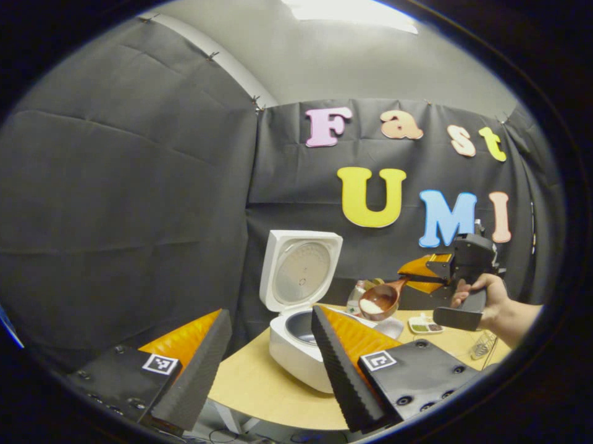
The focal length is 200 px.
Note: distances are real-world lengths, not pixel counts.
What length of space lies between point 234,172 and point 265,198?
0.25 meters

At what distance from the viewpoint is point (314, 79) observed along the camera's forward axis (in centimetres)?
225.6

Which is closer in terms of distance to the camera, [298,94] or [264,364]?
[264,364]

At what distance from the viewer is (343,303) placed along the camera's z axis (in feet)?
3.04

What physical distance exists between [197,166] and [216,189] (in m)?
0.17

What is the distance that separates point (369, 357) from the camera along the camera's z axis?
6.9 centimetres

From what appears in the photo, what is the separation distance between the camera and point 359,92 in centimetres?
230.4

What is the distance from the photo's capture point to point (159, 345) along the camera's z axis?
7.0 centimetres

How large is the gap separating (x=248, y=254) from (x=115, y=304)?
0.79 meters

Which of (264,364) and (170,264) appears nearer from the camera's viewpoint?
(264,364)

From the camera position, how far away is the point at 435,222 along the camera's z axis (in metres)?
0.83

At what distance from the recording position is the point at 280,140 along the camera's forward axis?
1.17 metres

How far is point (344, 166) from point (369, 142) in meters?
0.23

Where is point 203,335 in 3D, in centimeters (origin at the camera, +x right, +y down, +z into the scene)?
(-5.6, 8.3, 9.6)

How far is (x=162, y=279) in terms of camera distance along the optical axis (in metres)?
0.59

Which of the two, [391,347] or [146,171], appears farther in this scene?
[146,171]

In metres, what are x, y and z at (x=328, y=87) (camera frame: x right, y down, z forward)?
(0.605, -2.369, 2.385)
